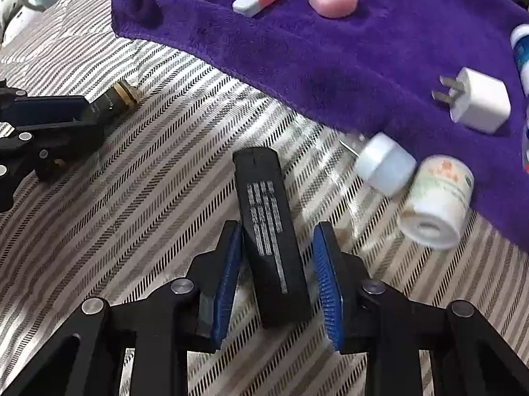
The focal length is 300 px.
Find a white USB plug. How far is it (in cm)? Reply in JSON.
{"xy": [385, 162], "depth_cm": 12.0}
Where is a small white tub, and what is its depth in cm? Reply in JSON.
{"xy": [438, 201], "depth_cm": 10.4}
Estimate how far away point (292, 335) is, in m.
0.10
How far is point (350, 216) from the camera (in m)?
0.13
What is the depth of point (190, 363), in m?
0.10
